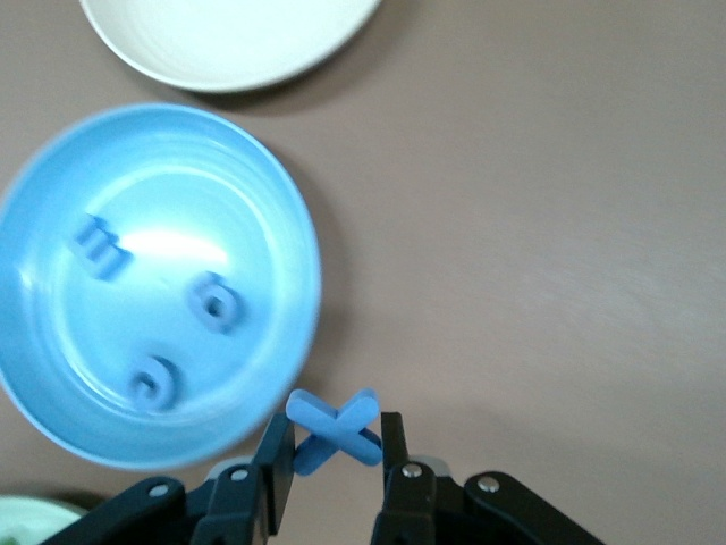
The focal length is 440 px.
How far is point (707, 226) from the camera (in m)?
0.229
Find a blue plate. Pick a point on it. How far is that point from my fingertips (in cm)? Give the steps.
Where the fingertips would meet: pixel (336, 434), depth: about 16.4 cm
Blue plate: pixel (68, 375), depth: about 26.3 cm
Ahead = object depth - fingertip depth = 26.3 - 16.4 = 9.9 cm
Right of the fingertips: about -16.9 cm
Down from the fingertips: about 0.1 cm
Straight-line distance = sqrt(ahead^2 + right^2 + down^2) = sqrt(9.9^2 + (-16.9)^2 + 0.1^2) = 19.6 cm
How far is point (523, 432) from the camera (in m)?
0.231
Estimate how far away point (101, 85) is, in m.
0.285
